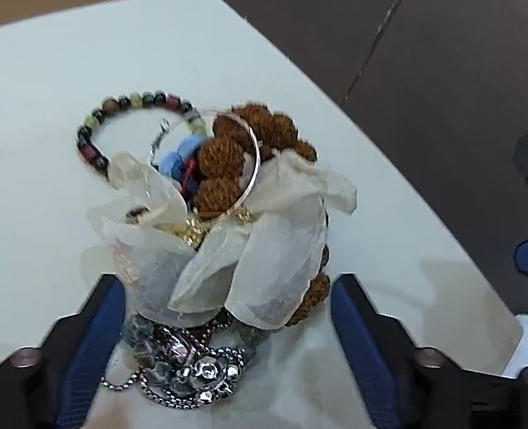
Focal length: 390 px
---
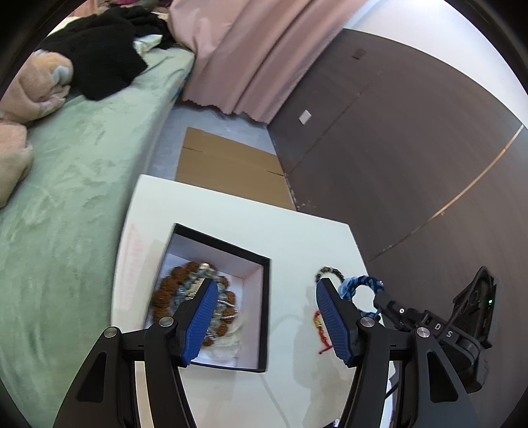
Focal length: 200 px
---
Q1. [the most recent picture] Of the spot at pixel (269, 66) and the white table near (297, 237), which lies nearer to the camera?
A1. the white table near (297, 237)

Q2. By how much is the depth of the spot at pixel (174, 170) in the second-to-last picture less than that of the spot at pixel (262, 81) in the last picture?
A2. 102.4 cm

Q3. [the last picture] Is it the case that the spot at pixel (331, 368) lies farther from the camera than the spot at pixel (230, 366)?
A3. yep

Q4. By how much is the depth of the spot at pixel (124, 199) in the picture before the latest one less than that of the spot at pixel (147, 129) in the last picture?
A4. 14.2 cm

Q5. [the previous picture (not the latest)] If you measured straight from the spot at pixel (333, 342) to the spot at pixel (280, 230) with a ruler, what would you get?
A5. around 6.7 cm

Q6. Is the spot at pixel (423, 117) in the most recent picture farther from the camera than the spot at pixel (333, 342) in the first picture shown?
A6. yep

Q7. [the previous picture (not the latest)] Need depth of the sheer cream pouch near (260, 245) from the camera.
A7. around 12.3 cm

